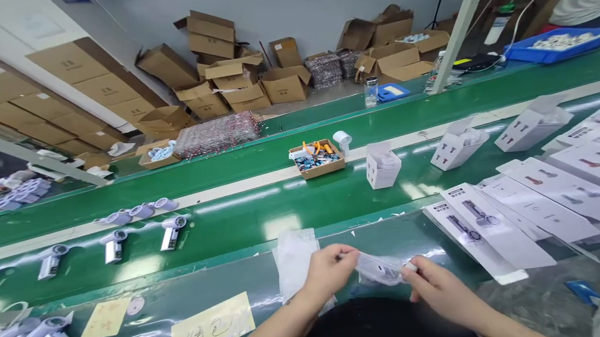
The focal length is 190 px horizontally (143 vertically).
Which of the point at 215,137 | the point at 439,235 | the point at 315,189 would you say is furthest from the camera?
the point at 215,137

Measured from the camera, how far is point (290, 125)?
1.144 m

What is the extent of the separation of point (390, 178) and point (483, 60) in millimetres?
1265

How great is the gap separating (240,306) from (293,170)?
0.630m

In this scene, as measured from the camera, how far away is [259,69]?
2.862 m

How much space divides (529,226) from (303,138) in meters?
1.012

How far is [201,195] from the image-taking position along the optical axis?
2.901 feet

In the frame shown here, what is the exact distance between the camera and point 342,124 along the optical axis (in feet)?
4.015

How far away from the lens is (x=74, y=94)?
7.555 ft

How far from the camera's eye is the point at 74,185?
122.6 centimetres

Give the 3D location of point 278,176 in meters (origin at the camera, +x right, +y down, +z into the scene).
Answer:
(-0.096, 0.046, 0.874)

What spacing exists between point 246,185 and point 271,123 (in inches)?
21.17

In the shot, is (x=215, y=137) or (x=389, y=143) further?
(x=215, y=137)

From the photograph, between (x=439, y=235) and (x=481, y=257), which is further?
(x=439, y=235)

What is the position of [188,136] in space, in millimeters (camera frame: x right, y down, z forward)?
(-662, -254, 1172)

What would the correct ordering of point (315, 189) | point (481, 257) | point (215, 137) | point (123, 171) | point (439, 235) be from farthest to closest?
point (123, 171) > point (215, 137) > point (315, 189) > point (439, 235) > point (481, 257)

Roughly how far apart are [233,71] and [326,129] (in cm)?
205.3

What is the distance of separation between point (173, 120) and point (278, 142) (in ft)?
6.028

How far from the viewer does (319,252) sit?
318 mm

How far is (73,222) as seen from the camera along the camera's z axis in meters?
1.058

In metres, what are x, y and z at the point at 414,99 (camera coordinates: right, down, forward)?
(0.693, -0.556, 1.110)

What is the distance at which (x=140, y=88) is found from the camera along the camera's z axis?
2789 millimetres
